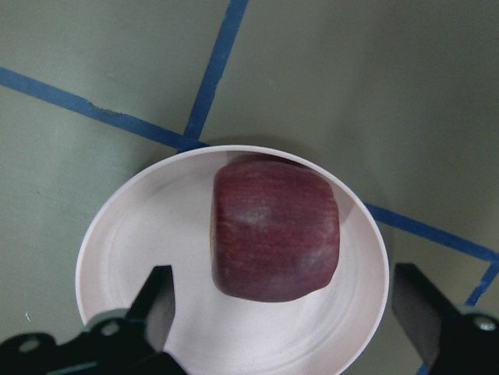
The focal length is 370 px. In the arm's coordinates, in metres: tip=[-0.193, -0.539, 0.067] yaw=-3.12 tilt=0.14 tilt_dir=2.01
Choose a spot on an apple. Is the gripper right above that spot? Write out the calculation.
Apple: at (276, 223)
Going straight down, the gripper lands at: (279, 260)
Gap right in the picture ≈ -0.001 m
Gap up in the picture ≈ 0.018 m
Picture right, in the arm's axes = (cos(yaw), sin(yaw)) = (cos(-3.12), sin(-3.12)) = (-1.000, -0.022)
Picture up, in the arm's axes = (-sin(yaw), cos(yaw)) = (0.022, -1.000)
Move = gap right × picture right + gap up × picture up = -0.001 × (-1.000, -0.022) + 0.018 × (0.022, -1.000) = (0.001, -0.018) m
Target = tip + move = (-0.193, -0.539) + (0.001, -0.018) = (-0.192, -0.557) m
Length of the move = √(0.001² + (-0.018)²) = 0.018 m
Lined up (within 0.02 m)? 0.018 < 0.02, so yes
